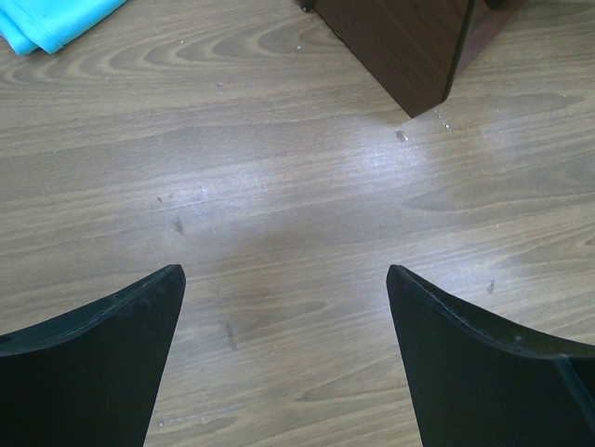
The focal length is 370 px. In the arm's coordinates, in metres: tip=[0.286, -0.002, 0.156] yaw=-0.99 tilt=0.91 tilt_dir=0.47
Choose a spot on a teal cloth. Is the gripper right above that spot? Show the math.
Teal cloth: at (32, 23)
Spot straight below the gripper: (267, 256)
Offset right in the picture ≈ -0.161 m
Offset up in the picture ≈ 0.159 m
Picture right, in the arm's axes = (cos(yaw), sin(yaw)) = (cos(-0.99), sin(-0.99)) = (0.549, -0.836)
Picture up, in the arm's axes = (-sin(yaw), cos(yaw)) = (0.836, 0.549)
Move = offset right × picture right + offset up × picture up = -0.161 × (0.549, -0.836) + 0.159 × (0.836, 0.549) = (0.045, 0.222) m
Goal = tip + move = (0.286, -0.002) + (0.045, 0.222) = (0.331, 0.220) m
Length of the move = √(0.045² + 0.222²) = 0.227 m
Lined up (within 0.02 m)? 0.227 ≥ 0.02, so no
